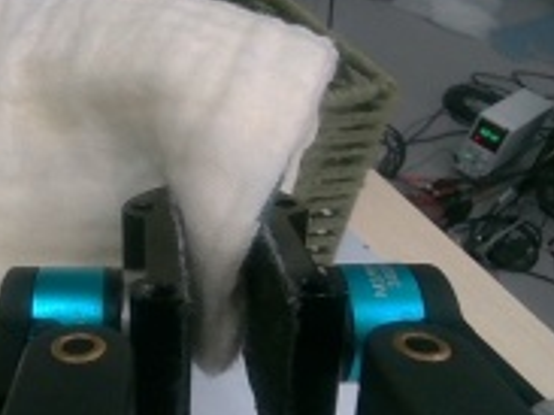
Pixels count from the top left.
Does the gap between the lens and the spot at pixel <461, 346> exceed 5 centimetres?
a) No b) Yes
b
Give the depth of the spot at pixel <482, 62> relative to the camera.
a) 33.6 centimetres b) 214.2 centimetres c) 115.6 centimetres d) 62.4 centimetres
b
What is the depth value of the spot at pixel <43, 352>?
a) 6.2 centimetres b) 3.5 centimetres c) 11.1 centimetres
a
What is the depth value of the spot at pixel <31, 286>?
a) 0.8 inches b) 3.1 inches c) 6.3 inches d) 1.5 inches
b
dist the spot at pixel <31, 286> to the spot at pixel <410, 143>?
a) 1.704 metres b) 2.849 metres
a
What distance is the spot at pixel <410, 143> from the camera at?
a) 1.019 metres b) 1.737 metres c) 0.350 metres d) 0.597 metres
b
